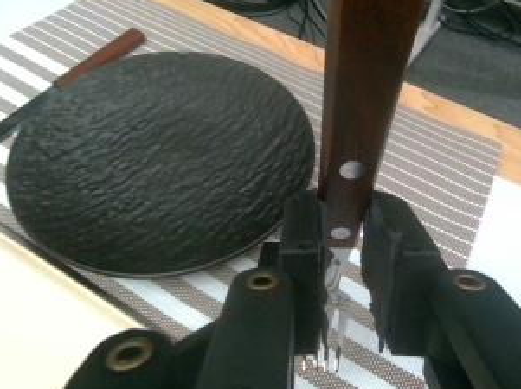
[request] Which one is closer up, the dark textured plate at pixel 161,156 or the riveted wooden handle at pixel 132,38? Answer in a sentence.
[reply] Of the dark textured plate at pixel 161,156 and the riveted wooden handle at pixel 132,38, nearest the camera position is the dark textured plate.
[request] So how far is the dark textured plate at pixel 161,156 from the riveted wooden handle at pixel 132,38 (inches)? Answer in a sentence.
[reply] The direct distance between the dark textured plate at pixel 161,156 and the riveted wooden handle at pixel 132,38 works out to 6.0 inches.
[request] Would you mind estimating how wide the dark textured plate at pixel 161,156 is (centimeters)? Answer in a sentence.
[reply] Side to side, the width of the dark textured plate at pixel 161,156 is about 20.2 centimeters.
